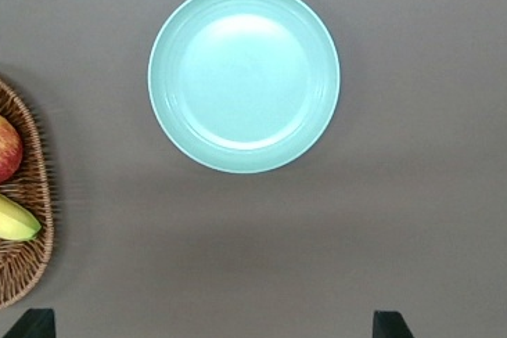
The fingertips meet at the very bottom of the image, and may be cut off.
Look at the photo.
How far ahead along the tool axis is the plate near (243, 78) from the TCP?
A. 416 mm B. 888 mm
A. 416 mm

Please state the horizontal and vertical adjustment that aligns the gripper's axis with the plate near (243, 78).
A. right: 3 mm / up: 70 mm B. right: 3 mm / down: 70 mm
A. right: 3 mm / up: 70 mm

